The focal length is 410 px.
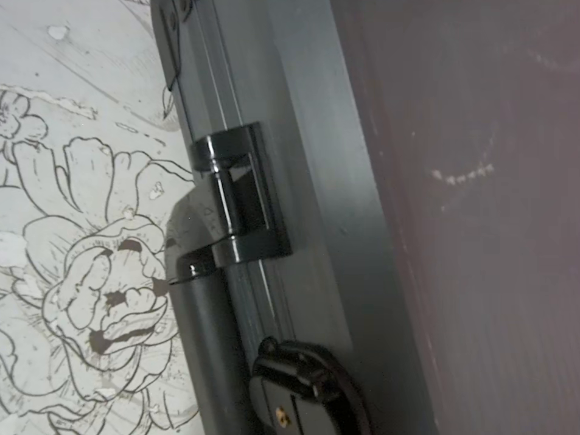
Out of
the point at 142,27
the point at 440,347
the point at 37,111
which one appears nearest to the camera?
the point at 440,347

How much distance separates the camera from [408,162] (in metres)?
0.107

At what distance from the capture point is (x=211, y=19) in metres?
0.127

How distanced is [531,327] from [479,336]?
2.6cm

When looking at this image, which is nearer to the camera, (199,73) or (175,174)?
(199,73)

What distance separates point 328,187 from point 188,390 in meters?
0.108

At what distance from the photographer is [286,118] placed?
106mm

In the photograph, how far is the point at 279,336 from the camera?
4.88 inches

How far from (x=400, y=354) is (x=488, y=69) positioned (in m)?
0.091

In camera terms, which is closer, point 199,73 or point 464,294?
point 464,294

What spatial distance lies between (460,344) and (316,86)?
0.238 ft

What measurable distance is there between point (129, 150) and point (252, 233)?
0.087 metres

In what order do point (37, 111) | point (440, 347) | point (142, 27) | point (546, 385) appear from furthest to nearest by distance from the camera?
point (142, 27), point (37, 111), point (546, 385), point (440, 347)

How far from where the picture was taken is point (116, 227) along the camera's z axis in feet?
0.532

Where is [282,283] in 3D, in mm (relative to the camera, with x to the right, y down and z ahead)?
(-2, 18, 119)

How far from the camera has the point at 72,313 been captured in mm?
149

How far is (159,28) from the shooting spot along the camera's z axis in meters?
0.168

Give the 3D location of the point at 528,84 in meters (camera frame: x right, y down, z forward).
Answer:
(0.083, -0.043, 0.145)

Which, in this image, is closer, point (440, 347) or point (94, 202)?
point (440, 347)

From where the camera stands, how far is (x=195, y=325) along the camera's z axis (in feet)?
0.452

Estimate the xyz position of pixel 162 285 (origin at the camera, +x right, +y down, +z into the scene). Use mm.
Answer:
(-52, 26, 167)

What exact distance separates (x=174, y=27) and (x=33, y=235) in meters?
0.086

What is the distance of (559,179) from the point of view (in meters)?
0.145
